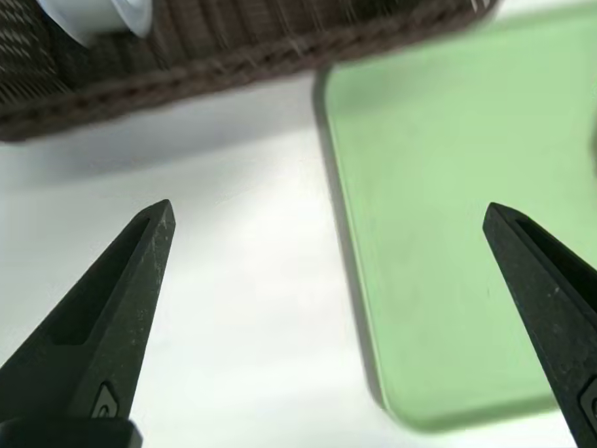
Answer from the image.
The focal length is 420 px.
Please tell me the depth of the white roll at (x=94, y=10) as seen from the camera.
0.214 metres
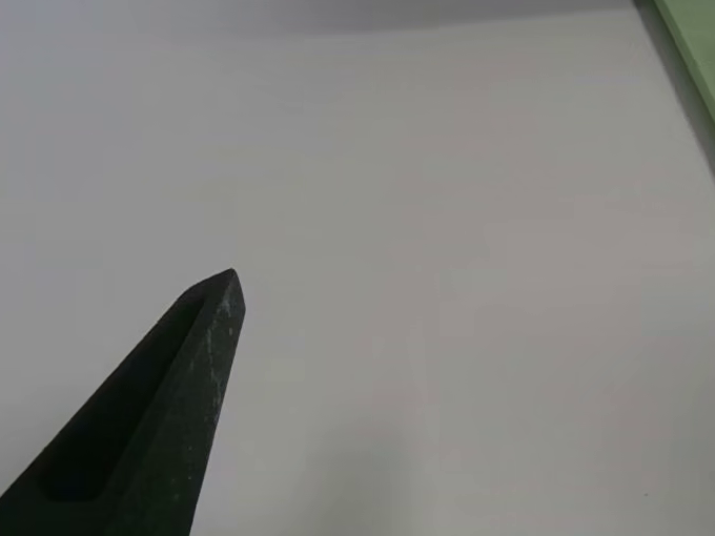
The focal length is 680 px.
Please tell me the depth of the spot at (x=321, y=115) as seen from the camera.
0.357 metres
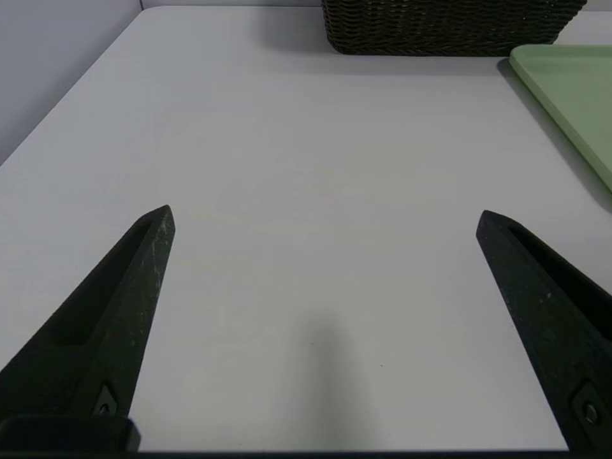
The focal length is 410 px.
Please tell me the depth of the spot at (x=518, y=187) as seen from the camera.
0.282 metres
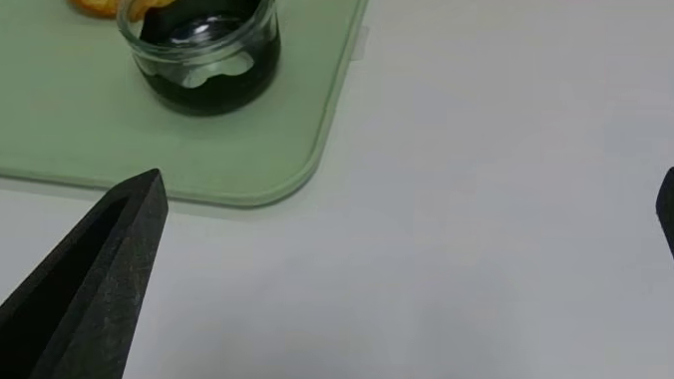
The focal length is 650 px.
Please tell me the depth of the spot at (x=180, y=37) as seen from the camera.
0.357 metres
